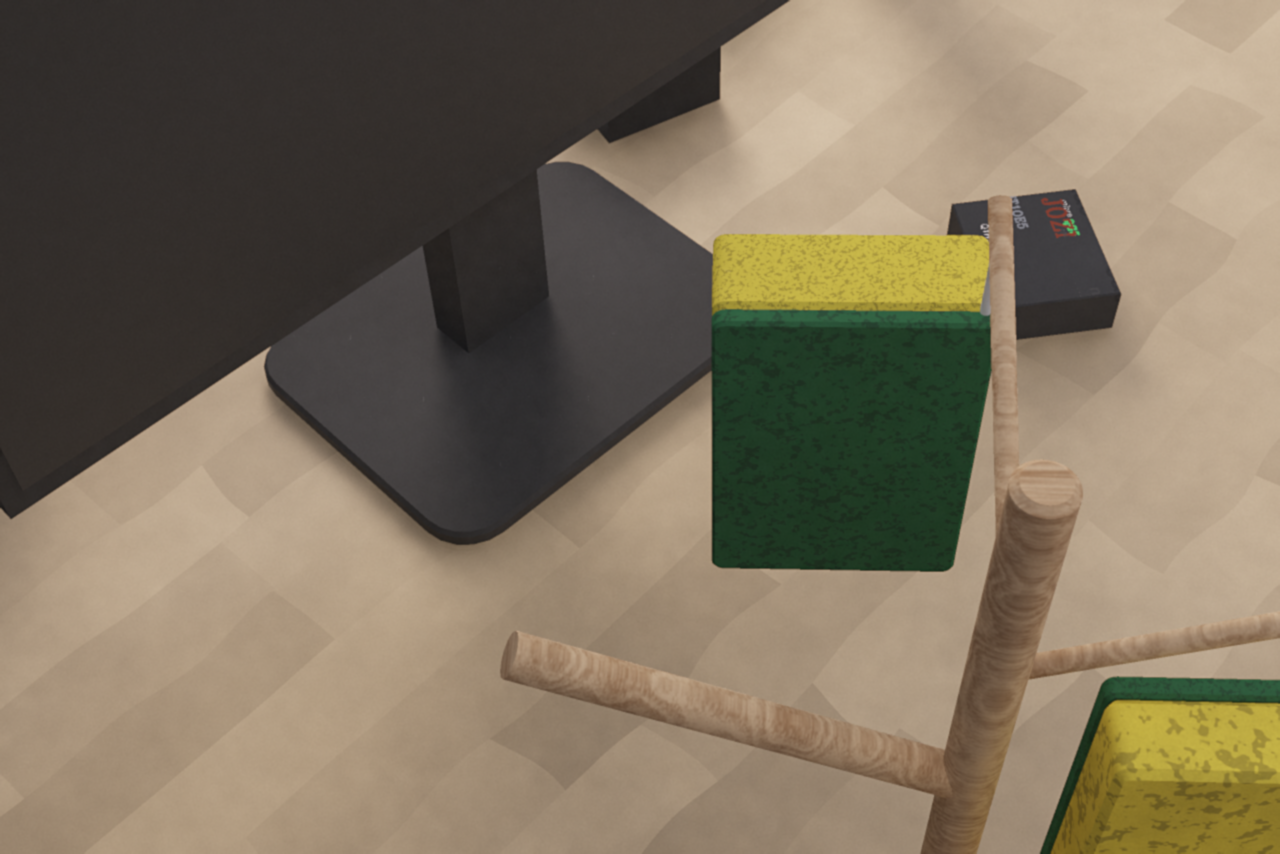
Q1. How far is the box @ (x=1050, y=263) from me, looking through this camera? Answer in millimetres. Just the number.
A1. 870

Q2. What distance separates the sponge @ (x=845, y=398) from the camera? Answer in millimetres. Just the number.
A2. 467

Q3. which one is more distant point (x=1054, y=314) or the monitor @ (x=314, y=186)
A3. point (x=1054, y=314)

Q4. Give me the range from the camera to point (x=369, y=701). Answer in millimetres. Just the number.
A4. 753

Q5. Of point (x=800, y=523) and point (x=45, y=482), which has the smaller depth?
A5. point (x=800, y=523)

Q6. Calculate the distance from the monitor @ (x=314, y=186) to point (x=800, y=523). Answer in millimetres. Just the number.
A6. 289

